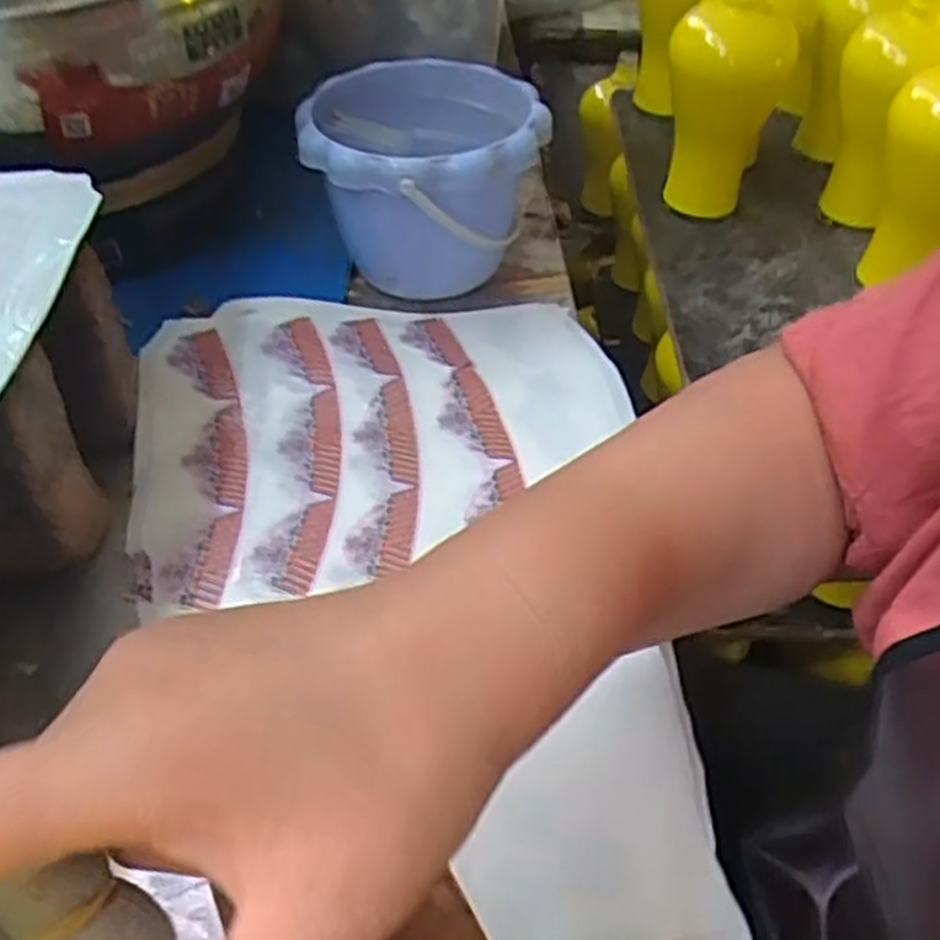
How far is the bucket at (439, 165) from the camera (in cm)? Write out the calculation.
Opposite edges: (296, 136), (552, 136)
True size ≈ 17.2 cm
Size in pixels = 552 − 296 = 256 px
Focal length ≈ 890 px
Depth = focal length × true size ÷ size in pixels = 890 × 17.2 ÷ 256 = 59.8 cm
